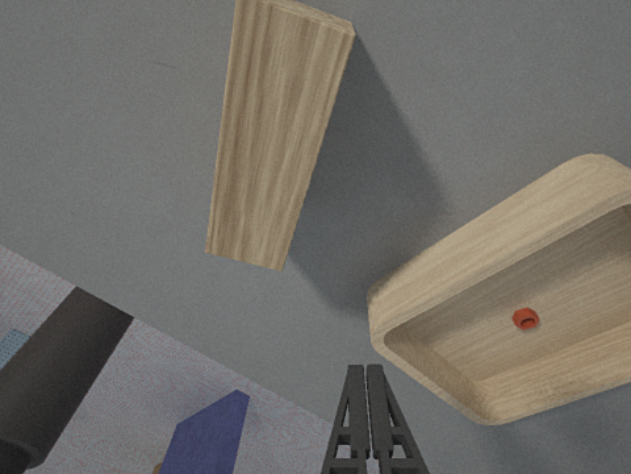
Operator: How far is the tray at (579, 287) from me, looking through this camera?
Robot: Approximately 7.8 inches.
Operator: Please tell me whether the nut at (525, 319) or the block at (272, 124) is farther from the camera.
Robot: The nut is further away.
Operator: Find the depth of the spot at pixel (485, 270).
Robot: About 6.1 inches from the camera.
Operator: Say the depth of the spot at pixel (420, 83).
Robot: It's roughly 5.6 inches from the lens.
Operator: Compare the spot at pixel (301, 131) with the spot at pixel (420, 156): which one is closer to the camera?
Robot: The spot at pixel (301, 131) is in front.
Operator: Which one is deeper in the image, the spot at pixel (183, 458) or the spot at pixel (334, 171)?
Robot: That's the spot at pixel (183, 458).
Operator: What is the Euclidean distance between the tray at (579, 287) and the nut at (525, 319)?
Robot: Best guess: 1.5 inches.
